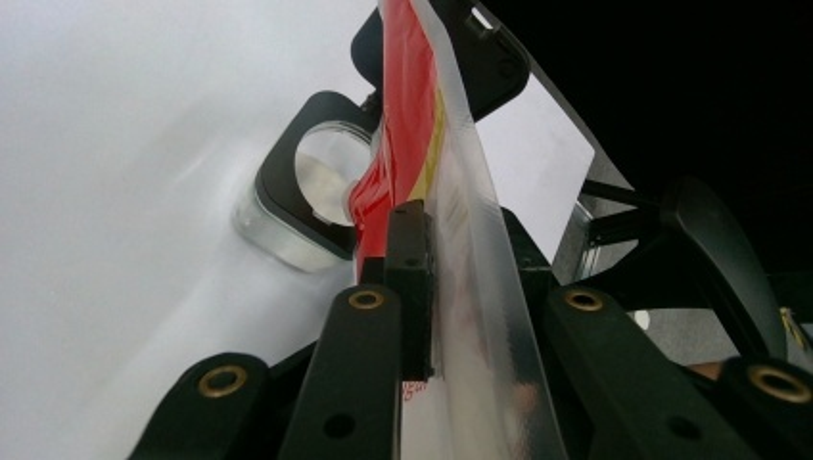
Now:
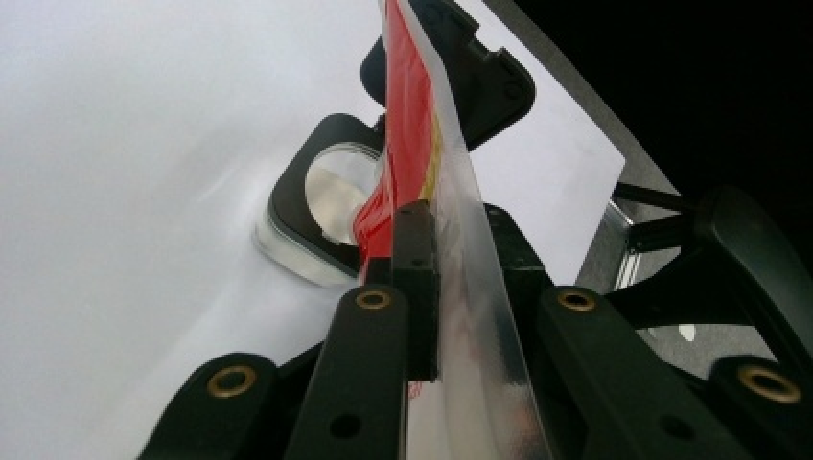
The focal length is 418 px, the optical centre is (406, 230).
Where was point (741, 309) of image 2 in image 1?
[700, 293]
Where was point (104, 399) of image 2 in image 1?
[73, 392]
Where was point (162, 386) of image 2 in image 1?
[137, 376]
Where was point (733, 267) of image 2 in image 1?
[695, 252]
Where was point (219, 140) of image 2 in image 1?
[196, 119]
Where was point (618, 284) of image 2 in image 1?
[579, 276]
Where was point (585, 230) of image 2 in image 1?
[559, 218]
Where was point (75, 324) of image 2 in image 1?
[39, 312]
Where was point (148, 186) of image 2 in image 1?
[119, 165]
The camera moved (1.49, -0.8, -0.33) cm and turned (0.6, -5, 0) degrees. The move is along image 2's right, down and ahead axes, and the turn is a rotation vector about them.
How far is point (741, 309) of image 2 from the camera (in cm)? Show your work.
In image 1: (700, 293)
Lens distortion: small
With the camera's turn undone = (700, 293) rotated by (-0.6, 5, 0) degrees = (759, 302)
Shift in x = 759 - 741 = 18 px
Pixels from centre = 759 - 406 = 353 px
Depth = (focal length · move right - pixels from centre · move ahead) / shift = (418 · 1.49 - 353 · (-0.33)) / 18 = (622.82 - (-116.49)) / 18 = 739.31 / 18 = 41.1 cm
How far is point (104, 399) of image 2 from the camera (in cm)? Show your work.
In image 1: (73, 392)
Lens distortion: small
With the camera's turn undone = (73, 392) rotated by (-0.6, 5, 0) degrees = (128, 387)
Shift in x = 128 - 104 = 24 px
Pixels from centre = 128 - 406 = -278 px
Depth = (focal length · move right - pixels from centre · move ahead) / shift = (418 · 1.49 - (-278) · (-0.33)) / 24 = (622.82 - 91.74) / 24 = 531.08 / 24 = 22.1 cm
